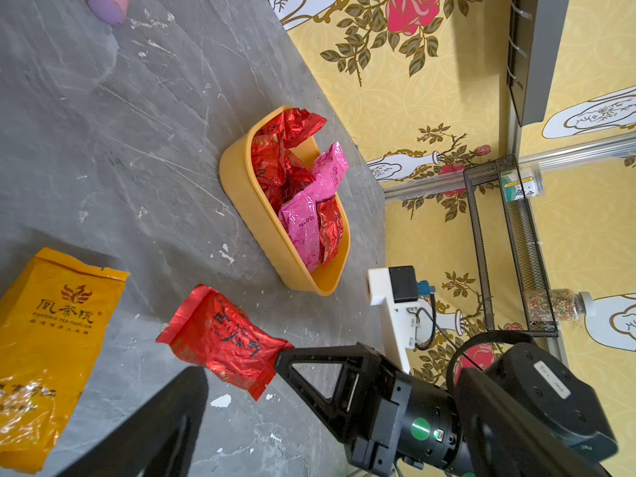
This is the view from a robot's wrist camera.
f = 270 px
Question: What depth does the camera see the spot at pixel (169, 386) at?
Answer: 87 millimeters

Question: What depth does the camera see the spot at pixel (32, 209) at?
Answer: 191 millimeters

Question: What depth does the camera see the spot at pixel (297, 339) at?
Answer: 426 millimeters

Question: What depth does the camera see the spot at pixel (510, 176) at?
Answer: 696 millimeters

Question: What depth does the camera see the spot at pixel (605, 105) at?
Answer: 604 millimeters

